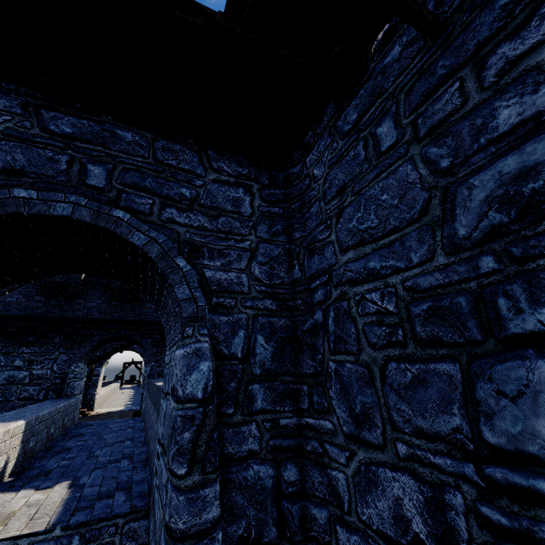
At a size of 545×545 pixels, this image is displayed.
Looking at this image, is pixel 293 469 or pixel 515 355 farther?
pixel 293 469

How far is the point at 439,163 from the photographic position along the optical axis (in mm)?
2229

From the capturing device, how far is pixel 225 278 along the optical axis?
12.3 feet

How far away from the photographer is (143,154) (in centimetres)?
382

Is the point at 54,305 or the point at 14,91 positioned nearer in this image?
the point at 14,91

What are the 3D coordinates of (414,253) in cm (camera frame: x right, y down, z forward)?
(122, -17, 235)

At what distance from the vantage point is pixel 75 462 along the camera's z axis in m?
6.44

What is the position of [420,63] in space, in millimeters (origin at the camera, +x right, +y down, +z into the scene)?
(1371, -1940, 2529)

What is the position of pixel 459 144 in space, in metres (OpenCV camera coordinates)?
(1.44, -0.99, 2.10)

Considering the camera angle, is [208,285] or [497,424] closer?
[497,424]

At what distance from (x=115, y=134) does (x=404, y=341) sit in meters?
4.35

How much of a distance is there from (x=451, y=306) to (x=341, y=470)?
208 cm

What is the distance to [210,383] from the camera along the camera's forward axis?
3.02 meters

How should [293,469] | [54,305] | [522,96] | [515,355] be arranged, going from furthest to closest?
[54,305] > [293,469] > [522,96] > [515,355]

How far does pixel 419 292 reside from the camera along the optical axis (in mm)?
2260

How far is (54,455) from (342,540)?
8.16m

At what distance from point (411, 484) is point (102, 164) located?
15.4 feet

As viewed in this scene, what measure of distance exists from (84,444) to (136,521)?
5.54 m

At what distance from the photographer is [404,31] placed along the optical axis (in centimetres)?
276

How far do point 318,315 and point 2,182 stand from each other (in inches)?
155

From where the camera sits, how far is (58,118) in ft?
11.4

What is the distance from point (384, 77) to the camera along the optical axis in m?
2.94

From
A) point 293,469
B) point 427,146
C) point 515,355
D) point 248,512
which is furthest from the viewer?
point 293,469
